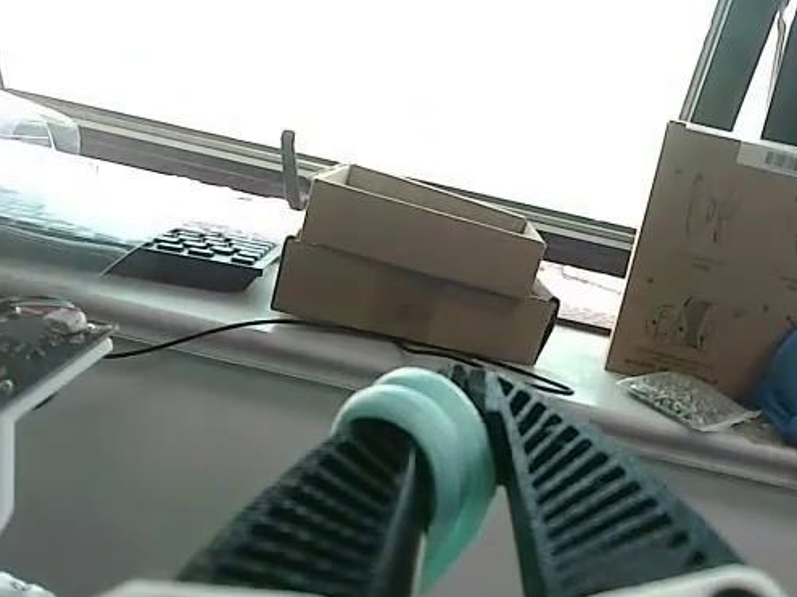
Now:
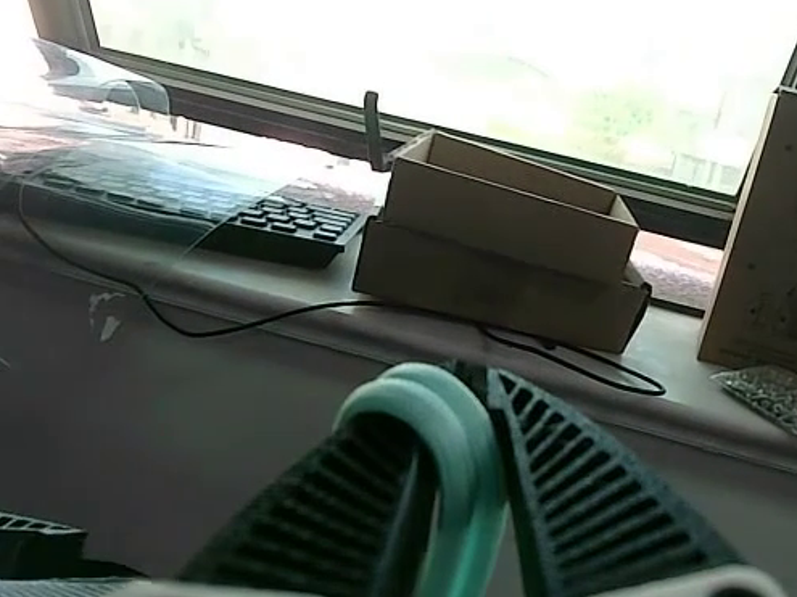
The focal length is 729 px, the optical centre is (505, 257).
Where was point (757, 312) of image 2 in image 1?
[657, 323]
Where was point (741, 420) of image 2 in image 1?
[645, 419]
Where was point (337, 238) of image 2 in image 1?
[255, 263]
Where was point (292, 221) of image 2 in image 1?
[209, 247]
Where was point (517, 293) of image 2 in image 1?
[434, 308]
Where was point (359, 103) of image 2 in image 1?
[276, 143]
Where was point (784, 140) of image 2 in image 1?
[673, 164]
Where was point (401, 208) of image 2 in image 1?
[320, 227]
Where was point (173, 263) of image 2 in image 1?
[83, 286]
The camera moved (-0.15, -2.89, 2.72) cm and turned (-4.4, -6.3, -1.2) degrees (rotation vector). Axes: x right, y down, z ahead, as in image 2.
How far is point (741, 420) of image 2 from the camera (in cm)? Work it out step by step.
In image 1: (645, 419)
Lens distortion: small
Without the rotation = (645, 419) rotated by (4.4, 6.3, 1.2) degrees = (725, 368)
Shift in y = 368 - 420 = -52 px
Pixels from centre = 368 - 257 = 111 px
Depth = (focal length * move down - pixels from centre * move ahead) / shift = (729 * (-2.89) - 111 * 2.72) / (-52) = (-2106.81 - 301.92) / (-52) = -2408.73 / (-52) = 46.3 cm
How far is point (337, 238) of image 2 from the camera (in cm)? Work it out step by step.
In image 1: (255, 263)
Lens distortion: small
Without the rotation = (255, 263) rotated by (4.4, 6.3, 1.2) degrees = (342, 203)
Shift in y = 203 - 238 = -35 px
Pixels from centre = 203 - 257 = -54 px
Depth = (focal length * move down - pixels from centre * move ahead) / shift = (729 * (-2.89) - (-54) * 2.72) / (-35) = (-2106.81 - (-146.88)) / (-35) = -1959.93 / (-35) = 56.0 cm
